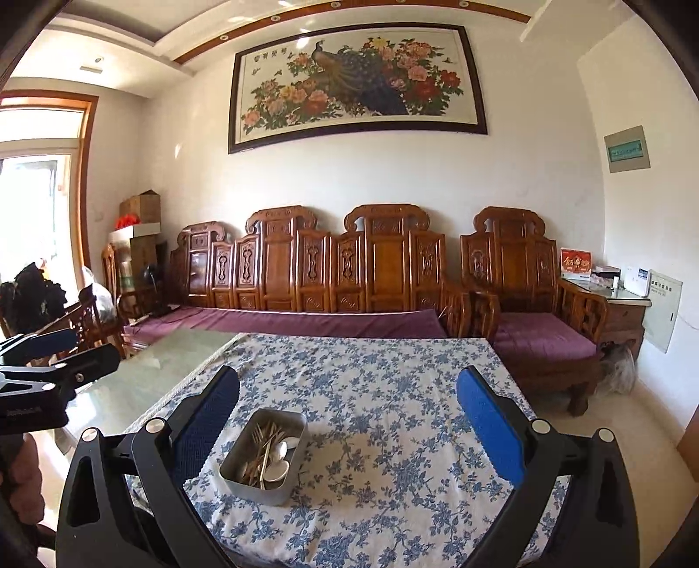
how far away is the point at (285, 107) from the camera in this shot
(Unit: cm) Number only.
151.9
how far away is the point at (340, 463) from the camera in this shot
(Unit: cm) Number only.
44.4
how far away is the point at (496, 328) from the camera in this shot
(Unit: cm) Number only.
98.2
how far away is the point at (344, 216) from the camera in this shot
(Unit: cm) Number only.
167.2
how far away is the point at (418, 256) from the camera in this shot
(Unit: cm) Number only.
156.2
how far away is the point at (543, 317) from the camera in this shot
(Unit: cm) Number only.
127.8
